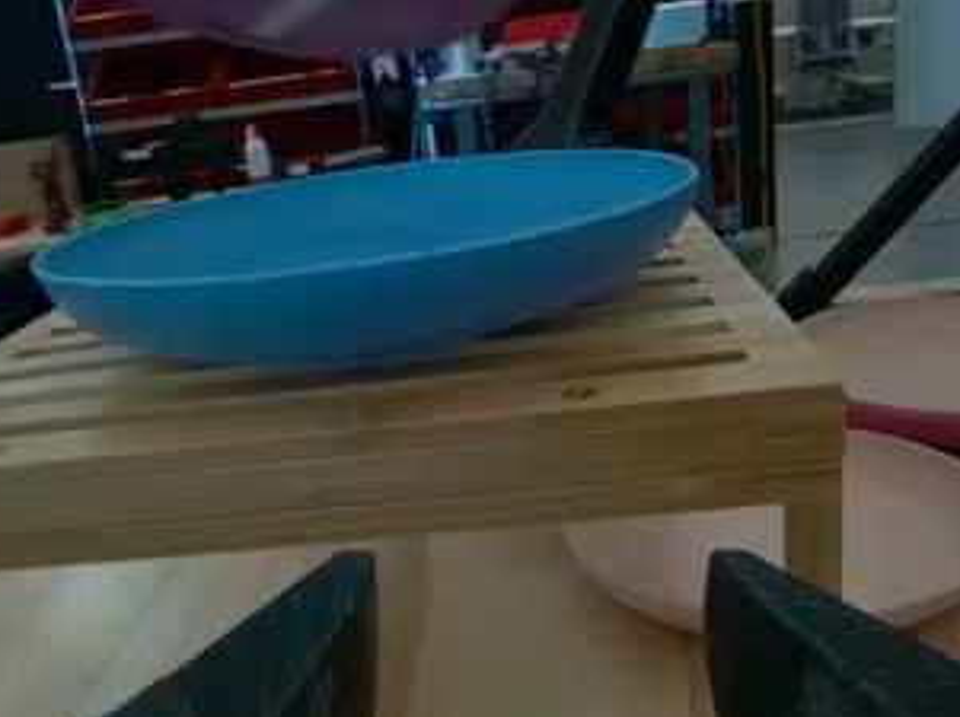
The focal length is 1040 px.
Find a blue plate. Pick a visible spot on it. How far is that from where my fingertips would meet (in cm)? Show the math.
Where the fingertips would meet: pixel (563, 609), depth ≈ 11.0 cm
Blue plate: pixel (342, 288), depth ≈ 21.5 cm
Ahead = object depth − fingertip depth = 21.5 − 11.0 = 10.5 cm
Right of the fingertips ≈ -3.6 cm
Down from the fingertips ≈ -4.8 cm
Distance = √(ahead² + right² + down²) = √(10.5² + (-3.6)² + (-4.8)²) = 12.1 cm
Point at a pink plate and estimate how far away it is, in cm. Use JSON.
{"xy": [923, 508], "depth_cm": 52.5}
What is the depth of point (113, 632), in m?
0.51
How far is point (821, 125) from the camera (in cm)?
485.3
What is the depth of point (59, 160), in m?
3.13
